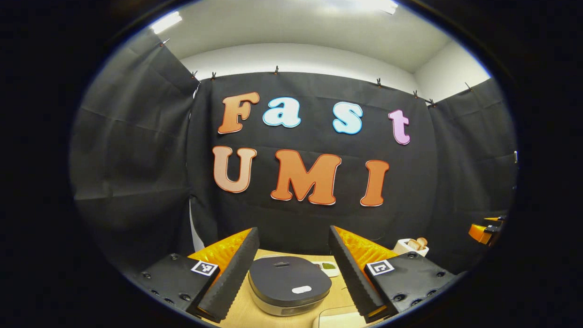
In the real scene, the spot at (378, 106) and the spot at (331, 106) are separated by 34.7 cm, point to point.
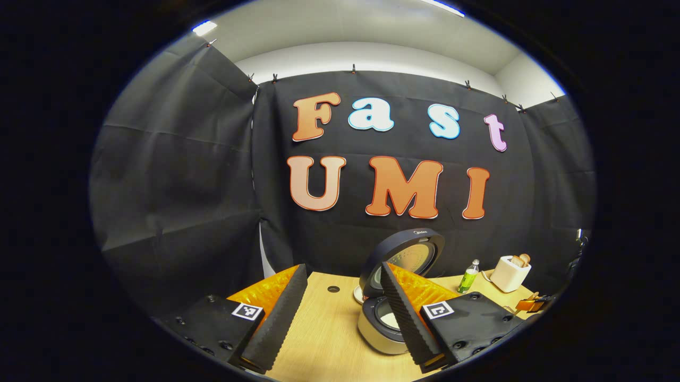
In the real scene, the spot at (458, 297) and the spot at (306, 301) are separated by 70.7 cm, point to point.
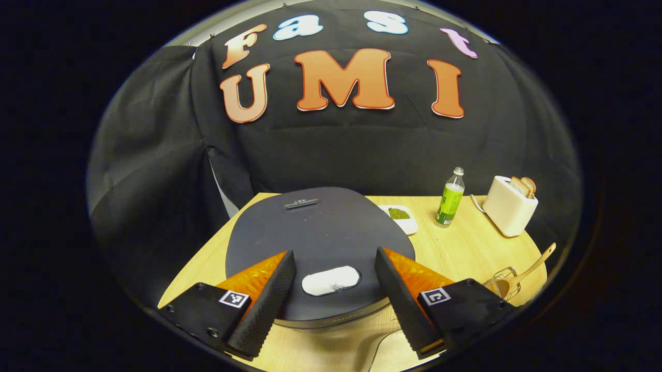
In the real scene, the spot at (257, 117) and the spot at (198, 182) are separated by 56.1 cm, point to point.
